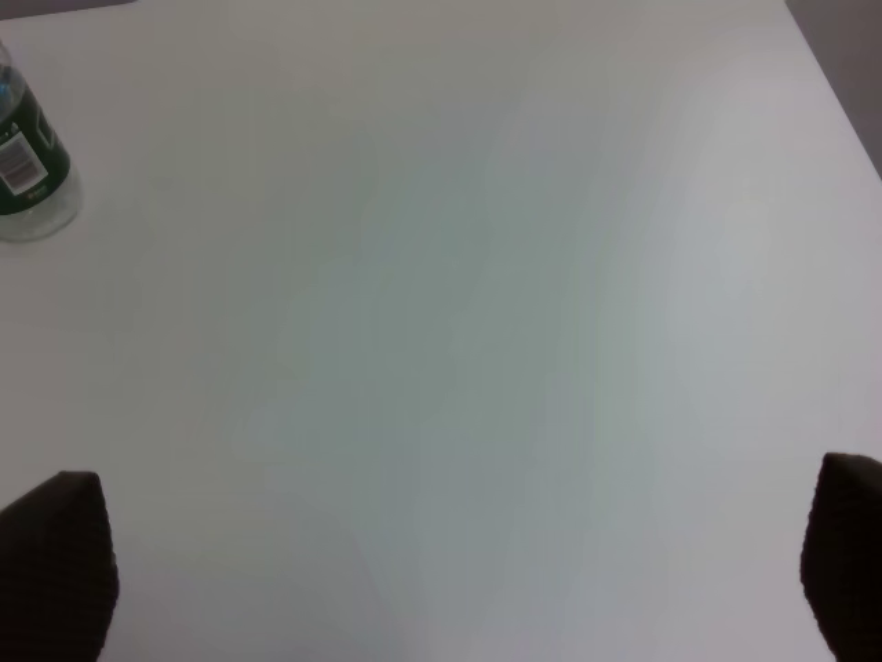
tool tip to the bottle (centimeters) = 42.4
